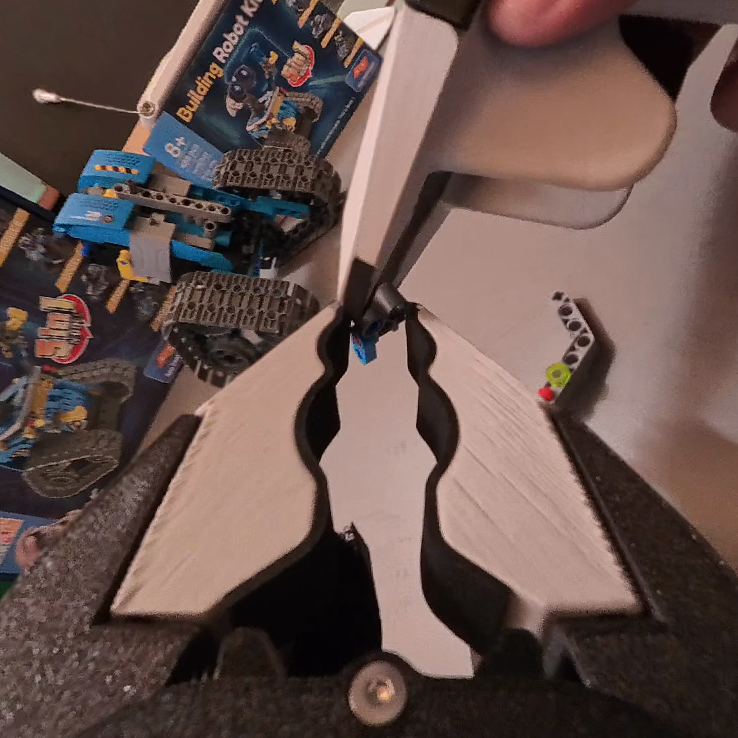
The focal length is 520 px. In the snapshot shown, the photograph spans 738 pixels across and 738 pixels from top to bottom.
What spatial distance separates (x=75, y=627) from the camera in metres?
0.06

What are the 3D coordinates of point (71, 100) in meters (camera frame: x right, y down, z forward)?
(-0.238, -0.217, 0.419)

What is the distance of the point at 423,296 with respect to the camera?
0.900 ft

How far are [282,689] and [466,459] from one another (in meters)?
0.04

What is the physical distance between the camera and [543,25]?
0.09 metres

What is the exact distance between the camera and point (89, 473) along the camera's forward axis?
0.52 metres

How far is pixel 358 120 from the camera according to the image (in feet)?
1.46

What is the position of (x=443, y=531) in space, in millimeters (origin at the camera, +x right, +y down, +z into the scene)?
(11, 23, 73)

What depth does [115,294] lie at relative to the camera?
477 millimetres

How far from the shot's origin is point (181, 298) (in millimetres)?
322

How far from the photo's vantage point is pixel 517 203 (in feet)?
0.45

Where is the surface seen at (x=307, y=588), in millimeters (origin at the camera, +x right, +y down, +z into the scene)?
(-8, 30, 72)

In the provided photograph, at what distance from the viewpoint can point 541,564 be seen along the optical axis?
6.8cm
